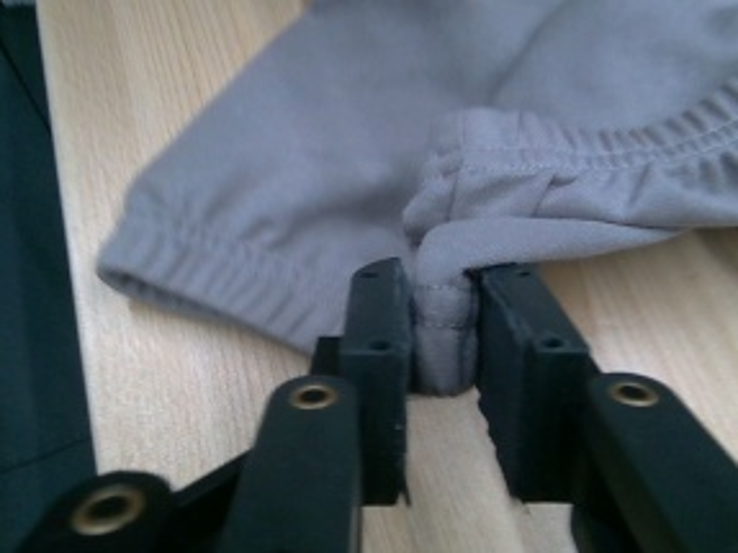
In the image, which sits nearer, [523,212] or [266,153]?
[523,212]

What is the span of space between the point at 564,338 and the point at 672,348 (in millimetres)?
89

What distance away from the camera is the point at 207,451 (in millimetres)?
129

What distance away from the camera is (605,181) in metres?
0.119

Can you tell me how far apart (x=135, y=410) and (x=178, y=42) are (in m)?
0.117

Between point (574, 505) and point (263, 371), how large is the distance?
0.075 meters

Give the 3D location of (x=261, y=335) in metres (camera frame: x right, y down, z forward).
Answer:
(-0.024, 0.013, 0.129)

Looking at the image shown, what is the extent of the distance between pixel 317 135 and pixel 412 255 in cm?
4.8

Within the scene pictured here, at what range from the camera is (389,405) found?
0.253 feet

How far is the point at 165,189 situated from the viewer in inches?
5.68

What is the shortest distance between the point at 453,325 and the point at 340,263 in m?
0.049

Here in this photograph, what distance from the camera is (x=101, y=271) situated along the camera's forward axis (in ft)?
0.436

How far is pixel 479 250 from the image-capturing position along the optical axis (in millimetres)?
108

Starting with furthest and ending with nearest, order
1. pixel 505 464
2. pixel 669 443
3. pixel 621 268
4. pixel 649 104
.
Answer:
pixel 621 268 > pixel 649 104 > pixel 505 464 > pixel 669 443

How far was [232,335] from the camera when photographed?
5.04 inches

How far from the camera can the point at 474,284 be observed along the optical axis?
0.104 meters

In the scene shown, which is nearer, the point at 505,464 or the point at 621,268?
the point at 505,464

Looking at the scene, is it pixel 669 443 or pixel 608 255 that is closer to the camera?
pixel 669 443

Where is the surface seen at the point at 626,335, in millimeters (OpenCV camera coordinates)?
(69, 16, 147)

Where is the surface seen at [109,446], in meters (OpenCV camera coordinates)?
(-0.058, 0.038, 0.128)

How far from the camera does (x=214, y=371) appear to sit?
0.448 ft

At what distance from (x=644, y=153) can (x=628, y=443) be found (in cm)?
8.4

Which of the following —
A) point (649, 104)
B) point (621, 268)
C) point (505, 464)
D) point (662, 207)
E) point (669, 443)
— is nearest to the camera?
point (669, 443)
